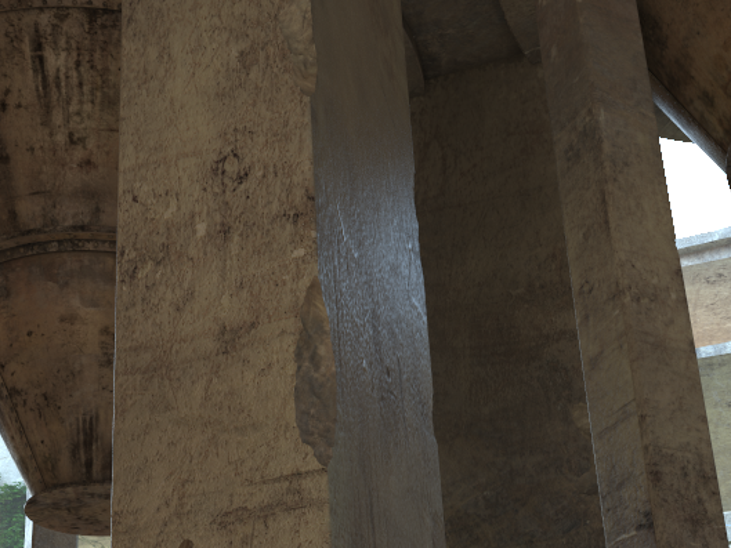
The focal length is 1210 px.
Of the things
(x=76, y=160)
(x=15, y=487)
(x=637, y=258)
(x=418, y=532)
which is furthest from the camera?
(x=15, y=487)

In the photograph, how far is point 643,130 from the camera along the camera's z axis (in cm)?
510

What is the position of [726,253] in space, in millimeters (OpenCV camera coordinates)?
(13346, -757, 45320)

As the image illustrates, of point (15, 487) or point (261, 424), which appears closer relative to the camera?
point (261, 424)

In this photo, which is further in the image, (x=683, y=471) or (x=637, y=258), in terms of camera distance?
(x=637, y=258)

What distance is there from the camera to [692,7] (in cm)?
630

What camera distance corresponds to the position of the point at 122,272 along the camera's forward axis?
11.8 feet

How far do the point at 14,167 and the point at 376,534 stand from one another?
4155 mm

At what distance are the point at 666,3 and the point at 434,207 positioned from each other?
1.91m

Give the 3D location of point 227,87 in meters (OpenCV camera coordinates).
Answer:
(-0.41, -0.54, 3.80)

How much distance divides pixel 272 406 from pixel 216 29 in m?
1.31

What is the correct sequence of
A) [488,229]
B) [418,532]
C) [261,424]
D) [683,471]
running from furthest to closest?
[488,229], [683,471], [418,532], [261,424]

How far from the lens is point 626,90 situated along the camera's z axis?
517 centimetres

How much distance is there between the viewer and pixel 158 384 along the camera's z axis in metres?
3.37

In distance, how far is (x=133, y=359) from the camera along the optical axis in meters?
3.44

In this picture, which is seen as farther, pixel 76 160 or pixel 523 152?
pixel 523 152

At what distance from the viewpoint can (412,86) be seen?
808 centimetres

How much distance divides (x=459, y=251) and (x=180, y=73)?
12.5 ft

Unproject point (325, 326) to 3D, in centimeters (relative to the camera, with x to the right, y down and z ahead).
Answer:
(-11, 14, 335)

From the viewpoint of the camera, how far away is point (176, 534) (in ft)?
10.2

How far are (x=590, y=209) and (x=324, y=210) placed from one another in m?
1.70

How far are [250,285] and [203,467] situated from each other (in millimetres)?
538

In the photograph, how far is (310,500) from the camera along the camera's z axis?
3.03 meters
